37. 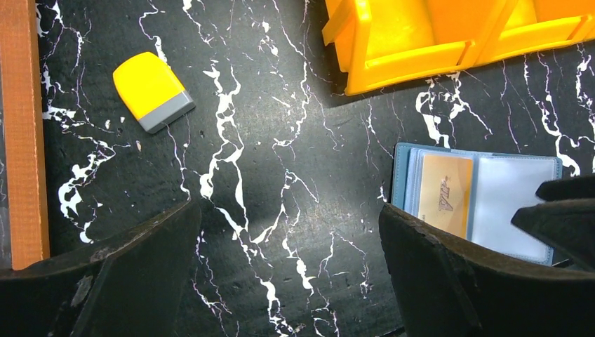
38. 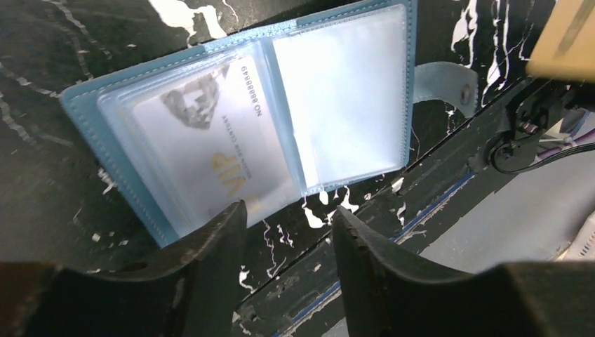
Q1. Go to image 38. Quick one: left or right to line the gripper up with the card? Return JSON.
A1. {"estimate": "left"}

